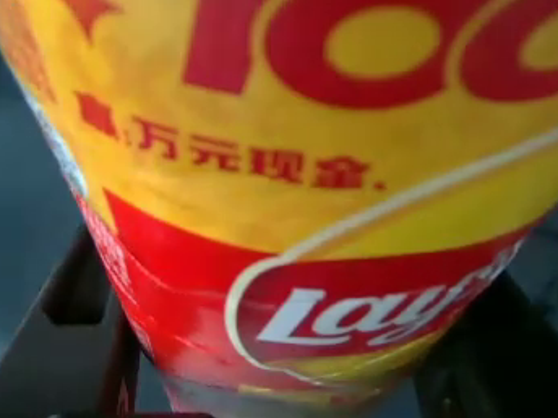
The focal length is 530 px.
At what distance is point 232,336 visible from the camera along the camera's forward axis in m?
0.070

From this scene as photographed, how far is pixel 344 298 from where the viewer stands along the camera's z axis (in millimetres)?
62

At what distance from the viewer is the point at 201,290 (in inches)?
2.46

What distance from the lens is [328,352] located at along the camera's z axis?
2.86 inches

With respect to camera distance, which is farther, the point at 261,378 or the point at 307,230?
the point at 261,378

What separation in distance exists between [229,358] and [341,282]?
0.025 metres

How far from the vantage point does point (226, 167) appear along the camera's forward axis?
0.046 m

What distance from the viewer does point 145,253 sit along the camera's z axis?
0.197 feet

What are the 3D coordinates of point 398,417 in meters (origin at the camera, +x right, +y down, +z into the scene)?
(0.062, 0.110, 0.292)

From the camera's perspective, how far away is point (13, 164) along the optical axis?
39.2 cm

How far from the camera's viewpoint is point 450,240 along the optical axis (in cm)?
5.6

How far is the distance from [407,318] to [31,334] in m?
0.056

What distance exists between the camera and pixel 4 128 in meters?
0.411

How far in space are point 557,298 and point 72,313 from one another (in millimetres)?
299

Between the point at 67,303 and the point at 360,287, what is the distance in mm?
52

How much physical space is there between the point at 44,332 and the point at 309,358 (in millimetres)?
41

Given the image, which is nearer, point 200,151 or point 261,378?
point 200,151

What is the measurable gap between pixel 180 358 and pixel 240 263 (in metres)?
0.031

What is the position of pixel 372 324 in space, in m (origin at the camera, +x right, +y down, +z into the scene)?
(0.011, 0.014, 0.068)

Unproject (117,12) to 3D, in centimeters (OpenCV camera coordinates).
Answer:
(-1.2, -1.4, 3.6)
